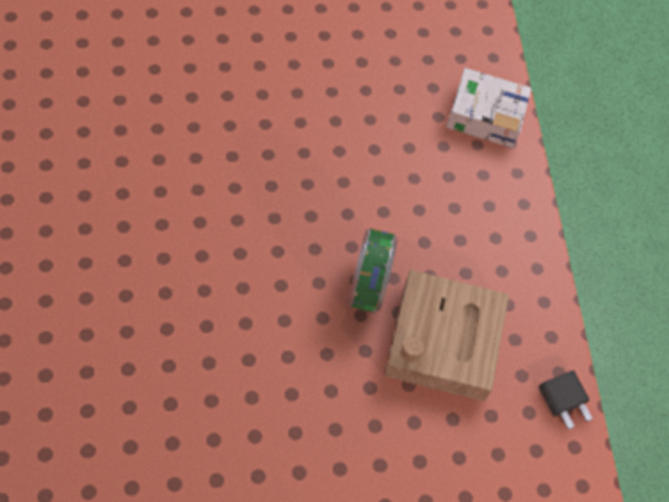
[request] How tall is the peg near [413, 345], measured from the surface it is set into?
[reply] 2 cm
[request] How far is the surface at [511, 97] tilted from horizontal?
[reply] 0 degrees
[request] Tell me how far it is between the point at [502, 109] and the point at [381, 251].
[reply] 27 cm
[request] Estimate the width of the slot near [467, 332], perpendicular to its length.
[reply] 2 cm
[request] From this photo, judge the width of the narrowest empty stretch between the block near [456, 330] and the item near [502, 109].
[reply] 20 cm
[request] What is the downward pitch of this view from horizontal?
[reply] 63 degrees
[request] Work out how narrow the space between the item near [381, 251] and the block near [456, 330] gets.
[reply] 2 cm
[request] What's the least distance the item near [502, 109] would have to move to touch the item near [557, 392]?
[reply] 28 cm
